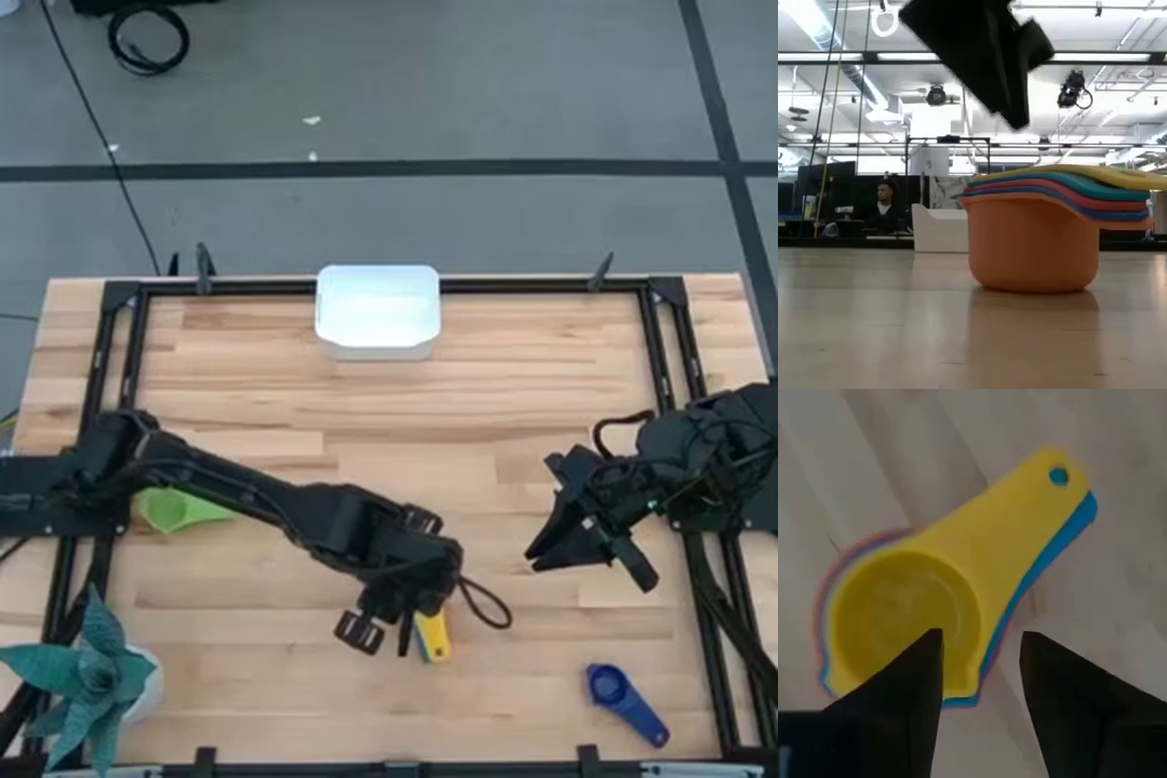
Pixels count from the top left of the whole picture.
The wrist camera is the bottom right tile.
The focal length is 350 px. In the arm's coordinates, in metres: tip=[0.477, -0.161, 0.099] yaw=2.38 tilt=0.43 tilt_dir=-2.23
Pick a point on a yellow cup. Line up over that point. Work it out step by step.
Yellow cup: at (931, 605)
Going straight down, the gripper lands at: (984, 638)
Offset right in the picture ~ -0.024 m
Offset up in the picture ~ 0.014 m
Picture right, in the arm's axes = (cos(yaw), sin(yaw)) = (cos(2.38), sin(2.38)) = (-0.724, 0.690)
Picture up, in the arm's axes = (-sin(yaw), cos(yaw)) = (-0.690, -0.724)
Move = offset right * picture right + offset up * picture up = -0.024 * (-0.724, 0.690) + 0.014 * (-0.690, -0.724) = (0.008, -0.027) m
Target = tip + move = (0.477, -0.161) + (0.008, -0.027) = (0.485, -0.188) m
Length of the move = sqrt(0.008**2 + (-0.027)**2) = 0.028 m
Lined up already (within 0.02 m)? 0.028 >= 0.02, so no
